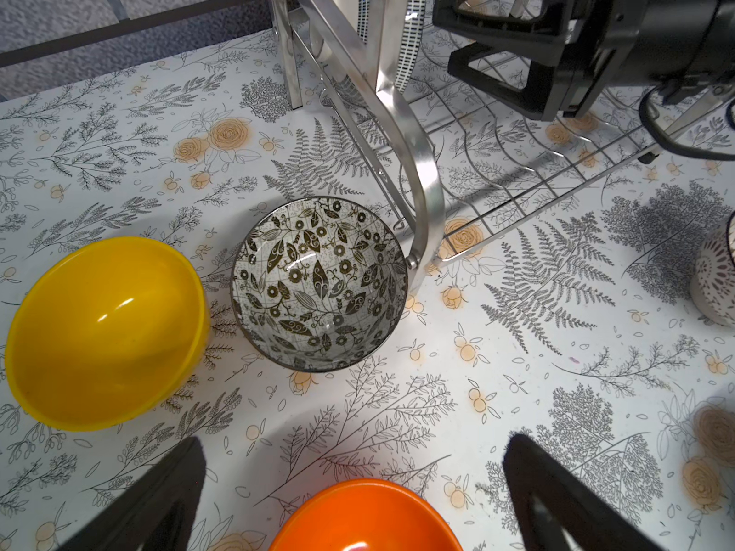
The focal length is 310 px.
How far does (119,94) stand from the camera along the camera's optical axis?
31.7 cm

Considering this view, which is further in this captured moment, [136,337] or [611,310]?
[611,310]

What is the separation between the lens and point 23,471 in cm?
19.7

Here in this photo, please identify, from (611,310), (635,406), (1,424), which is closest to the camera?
(1,424)

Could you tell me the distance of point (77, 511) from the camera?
193 mm

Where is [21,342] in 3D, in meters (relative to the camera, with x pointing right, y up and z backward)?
(-0.207, -0.037, -0.174)

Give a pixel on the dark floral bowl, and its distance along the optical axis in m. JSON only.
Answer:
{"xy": [319, 283], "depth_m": 0.255}

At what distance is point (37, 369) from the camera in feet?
0.58

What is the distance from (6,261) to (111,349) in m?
0.14

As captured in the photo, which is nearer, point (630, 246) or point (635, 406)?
point (635, 406)

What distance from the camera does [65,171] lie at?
0.28 m

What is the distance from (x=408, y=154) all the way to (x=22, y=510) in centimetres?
31.5

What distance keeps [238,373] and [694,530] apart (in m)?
0.34

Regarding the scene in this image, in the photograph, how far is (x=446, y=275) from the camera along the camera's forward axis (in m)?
0.28

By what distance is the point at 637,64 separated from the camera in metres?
0.17

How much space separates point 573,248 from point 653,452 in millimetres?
162

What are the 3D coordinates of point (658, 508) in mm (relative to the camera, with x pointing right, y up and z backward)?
(206, -155, -232)

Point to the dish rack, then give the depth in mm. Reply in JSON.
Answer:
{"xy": [426, 191], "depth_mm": 152}

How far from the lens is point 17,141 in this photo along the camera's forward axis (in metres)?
0.28
